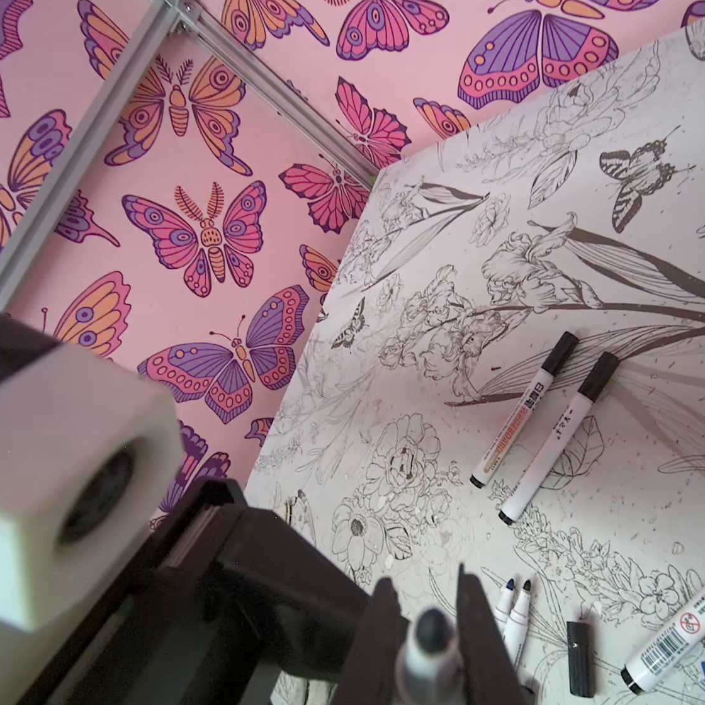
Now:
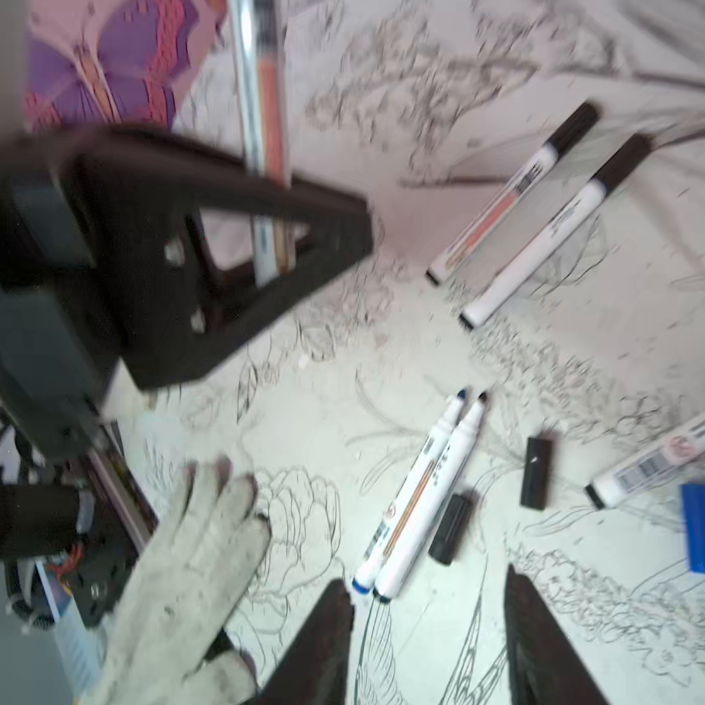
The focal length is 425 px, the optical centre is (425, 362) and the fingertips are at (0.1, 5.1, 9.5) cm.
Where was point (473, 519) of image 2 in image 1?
out of view
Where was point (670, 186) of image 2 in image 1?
[641, 386]
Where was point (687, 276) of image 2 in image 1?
[669, 460]
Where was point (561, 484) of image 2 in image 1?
[605, 668]
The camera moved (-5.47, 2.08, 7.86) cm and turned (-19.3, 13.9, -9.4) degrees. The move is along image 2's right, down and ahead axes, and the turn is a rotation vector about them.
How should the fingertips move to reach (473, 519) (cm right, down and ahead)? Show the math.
Match in image 1: out of view, so can't triangulate
Depth ≈ 23.9 cm
Right of the camera ≈ 2.7 cm
Down from the camera ≈ 8.3 cm
Offset = (right, down, depth) - fingertips = (2.7, 8.3, 23.9) - (0.1, 5.1, 9.5) = (2.6, 3.2, 14.4) cm
Would the fingertips close on that exact spot? no
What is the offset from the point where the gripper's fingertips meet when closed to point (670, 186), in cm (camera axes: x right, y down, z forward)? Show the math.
Match in image 1: (641, 386)
Lens distortion: small
Corrected for the turn = (641, 386) rotated by (19.3, -13.9, 9.4) degrees = (532, 269)
Disparity in x = 532 - 670 = -138 px
Pixels from centre = 532 - 425 = 107 px
Depth = (focal length * move right - pixels from centre * move ahead) / disparity = (425 * (-5.47) - 107 * 7.86) / (-138) = (-2324.75 - 841.02) / (-138) = -3165.77 / (-138) = 22.9 cm
Right of the camera ≈ 13.3 cm
Down from the camera ≈ -8.9 cm
Offset = (right, down, depth) - fingertips = (13.3, -8.9, 22.9) - (0.1, 5.1, 9.5) = (13.2, -14.0, 13.4) cm
Would the fingertips close on that exact spot? no
